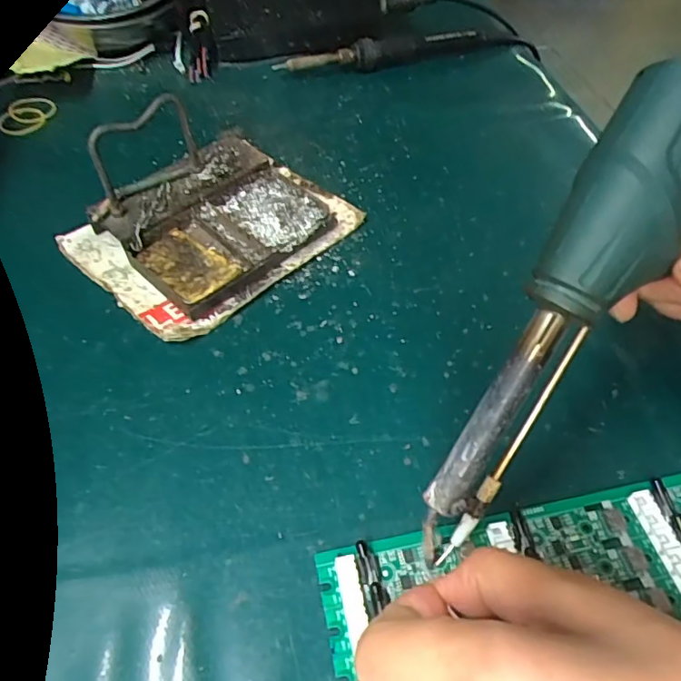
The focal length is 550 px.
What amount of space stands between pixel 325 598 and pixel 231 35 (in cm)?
44.2

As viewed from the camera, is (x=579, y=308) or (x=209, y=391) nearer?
(x=579, y=308)

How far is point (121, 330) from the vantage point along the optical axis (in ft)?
0.972

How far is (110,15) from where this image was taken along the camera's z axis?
439 millimetres

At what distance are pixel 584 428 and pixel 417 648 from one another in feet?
0.500

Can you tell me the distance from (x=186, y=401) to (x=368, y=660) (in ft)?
0.495

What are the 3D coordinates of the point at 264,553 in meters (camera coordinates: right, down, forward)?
(-0.031, 0.087, 0.225)

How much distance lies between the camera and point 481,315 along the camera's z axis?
0.304 metres

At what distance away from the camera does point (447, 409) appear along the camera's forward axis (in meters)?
0.267

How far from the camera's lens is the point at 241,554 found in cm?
22.5

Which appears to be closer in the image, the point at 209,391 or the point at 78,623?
the point at 78,623

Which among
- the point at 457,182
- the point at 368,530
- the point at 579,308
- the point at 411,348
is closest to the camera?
the point at 579,308

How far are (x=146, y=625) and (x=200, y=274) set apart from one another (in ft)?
0.579

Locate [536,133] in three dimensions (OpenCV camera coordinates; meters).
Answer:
(0.148, -0.157, 0.417)

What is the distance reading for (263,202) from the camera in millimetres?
353

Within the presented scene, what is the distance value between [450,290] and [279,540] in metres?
0.168

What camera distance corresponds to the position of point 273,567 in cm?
22.2

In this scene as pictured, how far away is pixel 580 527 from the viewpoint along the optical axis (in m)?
0.227

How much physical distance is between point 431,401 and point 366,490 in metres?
0.057

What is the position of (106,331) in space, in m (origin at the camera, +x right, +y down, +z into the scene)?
(-0.126, -0.005, 0.296)

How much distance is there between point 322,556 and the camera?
22.1cm

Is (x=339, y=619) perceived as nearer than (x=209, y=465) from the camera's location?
Yes

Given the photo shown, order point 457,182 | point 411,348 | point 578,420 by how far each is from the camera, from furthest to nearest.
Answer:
point 457,182 → point 411,348 → point 578,420
